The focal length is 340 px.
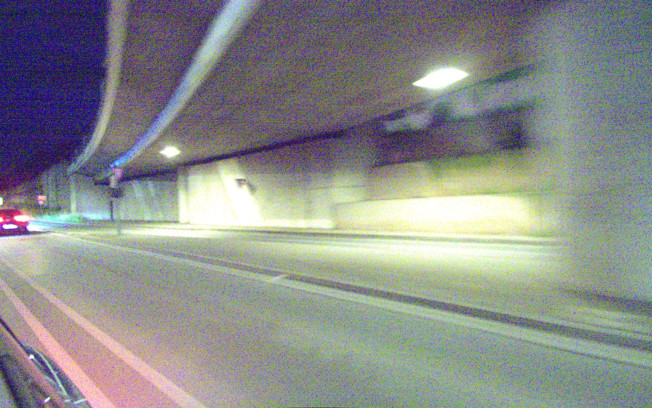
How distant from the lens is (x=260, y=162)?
70.1ft

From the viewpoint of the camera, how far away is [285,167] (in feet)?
65.7

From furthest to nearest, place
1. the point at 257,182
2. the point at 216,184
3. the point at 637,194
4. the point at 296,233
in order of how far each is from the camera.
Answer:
the point at 216,184
the point at 257,182
the point at 296,233
the point at 637,194

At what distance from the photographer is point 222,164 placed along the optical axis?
23.9 meters

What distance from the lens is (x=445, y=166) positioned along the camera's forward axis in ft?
49.7

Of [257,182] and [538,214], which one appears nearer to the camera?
[538,214]

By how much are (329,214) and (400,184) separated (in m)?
3.96

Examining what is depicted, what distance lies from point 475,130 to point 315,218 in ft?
29.5

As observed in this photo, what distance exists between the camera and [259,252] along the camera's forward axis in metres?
9.66

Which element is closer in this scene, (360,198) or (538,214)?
(538,214)

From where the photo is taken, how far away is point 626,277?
4.48m

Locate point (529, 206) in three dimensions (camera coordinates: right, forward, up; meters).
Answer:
(7.38, 12.01, -0.12)

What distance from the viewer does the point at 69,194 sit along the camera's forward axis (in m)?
42.2

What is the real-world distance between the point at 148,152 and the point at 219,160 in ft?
19.4

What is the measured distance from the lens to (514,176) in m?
13.4

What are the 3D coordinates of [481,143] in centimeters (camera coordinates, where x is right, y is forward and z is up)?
(721, 1528, 259)

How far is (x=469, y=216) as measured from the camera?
43.8 ft

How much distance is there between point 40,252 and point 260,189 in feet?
37.4

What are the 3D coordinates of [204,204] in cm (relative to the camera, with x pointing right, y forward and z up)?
(-868, 2524, -11)

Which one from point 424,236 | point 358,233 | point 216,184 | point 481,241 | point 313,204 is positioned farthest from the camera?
point 216,184

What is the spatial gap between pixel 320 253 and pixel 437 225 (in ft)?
23.3

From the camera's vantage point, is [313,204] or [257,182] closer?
[313,204]

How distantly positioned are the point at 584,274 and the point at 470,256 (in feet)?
9.49
